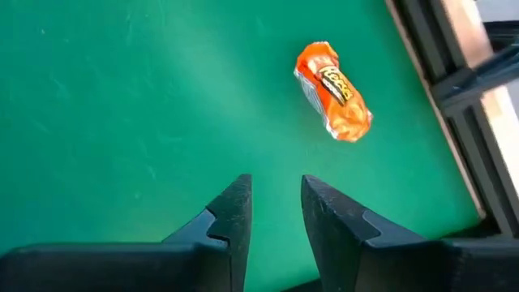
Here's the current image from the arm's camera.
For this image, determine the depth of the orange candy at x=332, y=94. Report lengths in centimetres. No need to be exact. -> Roughly 18 centimetres from the viewpoint.
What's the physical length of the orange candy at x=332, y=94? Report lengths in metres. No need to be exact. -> It comes to about 0.08 metres.
